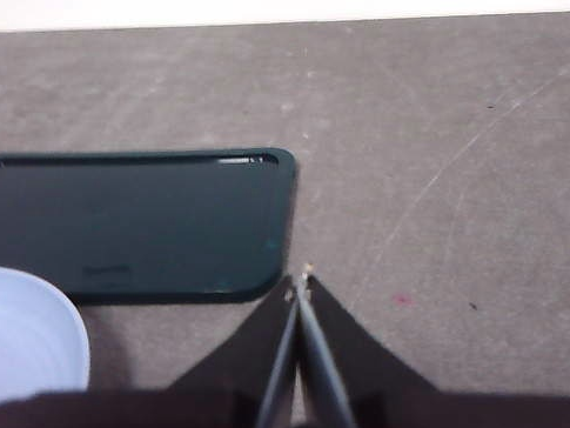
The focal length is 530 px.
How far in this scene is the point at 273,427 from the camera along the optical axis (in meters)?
0.091

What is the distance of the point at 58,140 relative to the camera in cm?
47.5

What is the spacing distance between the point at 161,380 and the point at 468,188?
0.790ft

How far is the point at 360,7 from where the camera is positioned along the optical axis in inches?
27.77

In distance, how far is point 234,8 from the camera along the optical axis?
72.5cm

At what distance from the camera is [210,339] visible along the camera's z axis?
0.936 feet

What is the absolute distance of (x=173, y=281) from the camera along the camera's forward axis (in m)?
0.311

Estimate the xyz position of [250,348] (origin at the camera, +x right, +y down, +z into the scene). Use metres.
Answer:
(-0.006, 0.023, 0.093)

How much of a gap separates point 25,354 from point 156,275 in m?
0.077

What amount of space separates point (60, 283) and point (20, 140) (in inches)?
8.65

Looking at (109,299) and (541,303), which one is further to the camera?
(109,299)

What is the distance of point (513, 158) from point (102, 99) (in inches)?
15.70

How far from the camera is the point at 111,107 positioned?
53.0 centimetres

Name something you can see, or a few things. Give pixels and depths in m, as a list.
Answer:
- dark tray [113, 222]: 0.361 m

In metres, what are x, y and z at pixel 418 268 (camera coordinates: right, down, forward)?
(0.079, 0.032, 0.313)

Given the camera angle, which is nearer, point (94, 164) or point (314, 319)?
point (314, 319)

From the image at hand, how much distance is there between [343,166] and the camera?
0.410m

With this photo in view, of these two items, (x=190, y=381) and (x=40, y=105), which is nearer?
(x=190, y=381)
